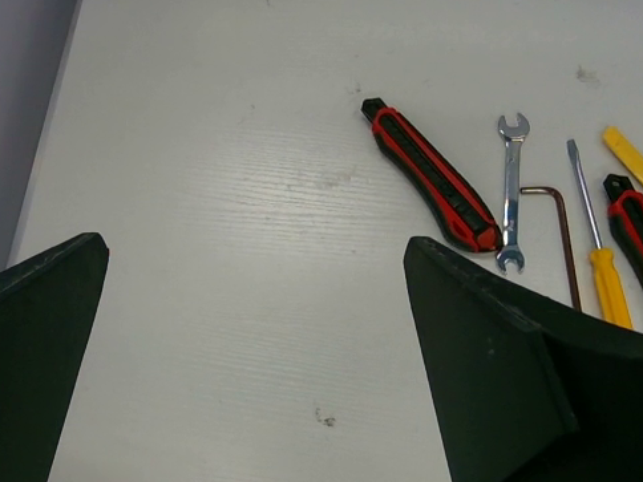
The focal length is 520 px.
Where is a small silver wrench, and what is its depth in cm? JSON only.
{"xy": [512, 193], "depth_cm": 41.7}
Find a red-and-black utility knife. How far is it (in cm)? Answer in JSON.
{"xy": [431, 177], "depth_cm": 41.2}
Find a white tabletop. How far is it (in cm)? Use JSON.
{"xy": [251, 60], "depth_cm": 48.6}
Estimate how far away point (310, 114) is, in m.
0.462
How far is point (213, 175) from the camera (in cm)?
45.6
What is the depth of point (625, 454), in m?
0.060
